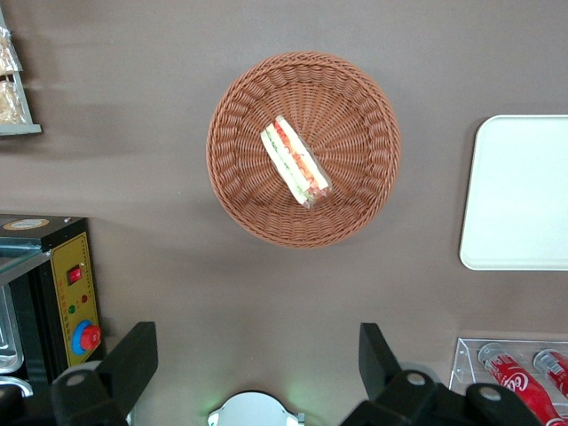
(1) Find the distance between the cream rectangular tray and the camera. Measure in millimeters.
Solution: 579mm
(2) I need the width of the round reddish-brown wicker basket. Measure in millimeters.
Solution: 291mm
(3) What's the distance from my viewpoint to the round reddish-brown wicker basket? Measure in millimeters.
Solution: 547mm
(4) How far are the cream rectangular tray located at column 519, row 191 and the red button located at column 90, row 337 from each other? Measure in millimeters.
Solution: 805mm
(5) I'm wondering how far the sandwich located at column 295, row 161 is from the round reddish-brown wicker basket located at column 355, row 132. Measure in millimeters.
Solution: 129mm
